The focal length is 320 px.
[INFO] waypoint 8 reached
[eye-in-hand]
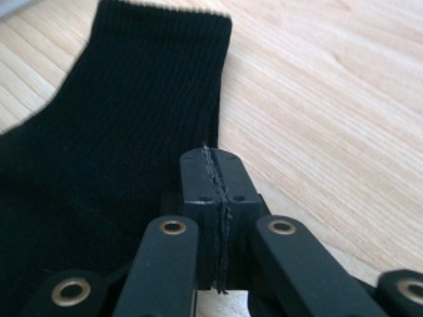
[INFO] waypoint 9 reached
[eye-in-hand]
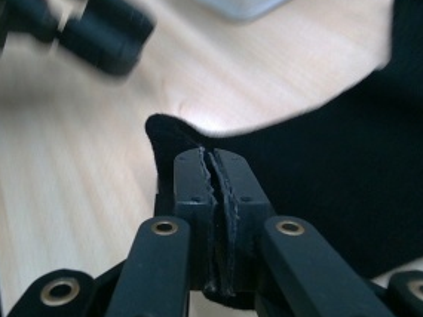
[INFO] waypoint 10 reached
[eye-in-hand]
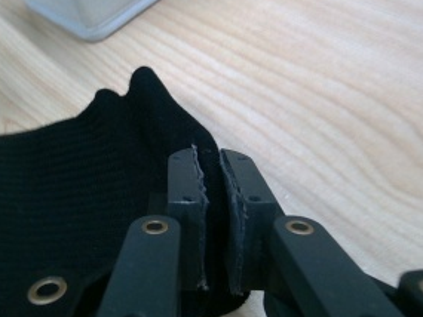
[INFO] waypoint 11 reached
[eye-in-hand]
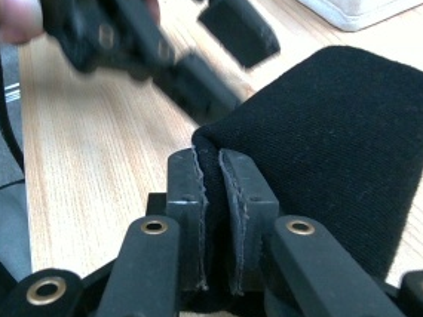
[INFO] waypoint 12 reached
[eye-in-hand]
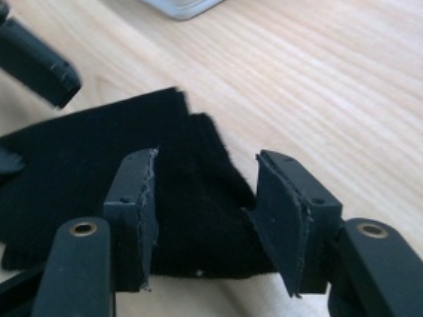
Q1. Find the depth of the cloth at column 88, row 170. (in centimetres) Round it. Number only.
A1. 11

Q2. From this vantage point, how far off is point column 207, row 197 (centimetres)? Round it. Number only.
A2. 11

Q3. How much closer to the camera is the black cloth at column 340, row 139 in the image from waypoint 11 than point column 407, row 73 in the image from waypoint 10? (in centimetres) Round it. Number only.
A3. 8

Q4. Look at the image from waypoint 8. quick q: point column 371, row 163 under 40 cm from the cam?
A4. Yes

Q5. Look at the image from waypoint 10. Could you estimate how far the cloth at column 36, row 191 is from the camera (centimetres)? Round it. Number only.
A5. 12

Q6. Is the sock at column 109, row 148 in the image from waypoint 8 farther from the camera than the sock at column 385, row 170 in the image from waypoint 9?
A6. No

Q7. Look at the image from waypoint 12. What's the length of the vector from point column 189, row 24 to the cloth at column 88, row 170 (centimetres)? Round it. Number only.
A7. 15

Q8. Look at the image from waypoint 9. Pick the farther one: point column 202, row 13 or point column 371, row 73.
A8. point column 202, row 13

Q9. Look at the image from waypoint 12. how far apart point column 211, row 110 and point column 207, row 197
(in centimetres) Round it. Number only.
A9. 7

